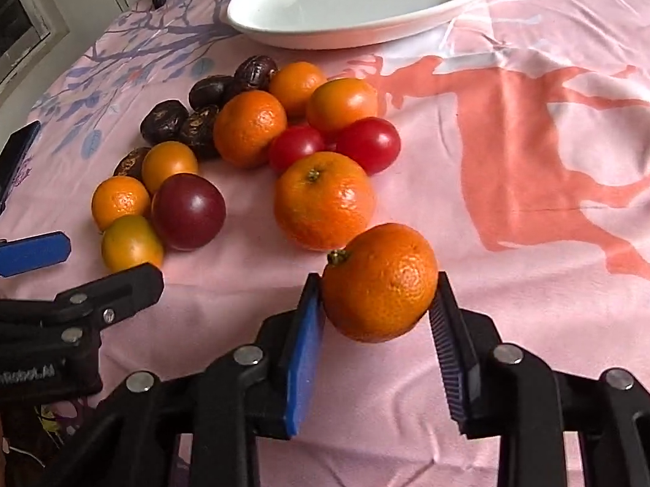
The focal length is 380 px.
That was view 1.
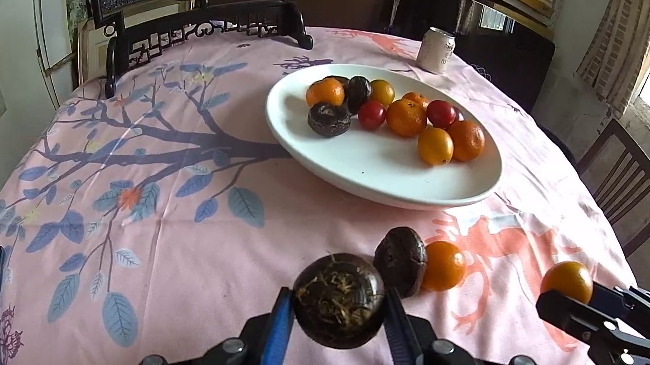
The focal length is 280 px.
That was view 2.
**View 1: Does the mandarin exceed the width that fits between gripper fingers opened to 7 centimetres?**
No

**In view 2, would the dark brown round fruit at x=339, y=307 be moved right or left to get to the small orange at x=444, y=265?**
right

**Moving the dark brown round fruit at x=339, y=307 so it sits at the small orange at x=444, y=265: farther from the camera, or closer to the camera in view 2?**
farther

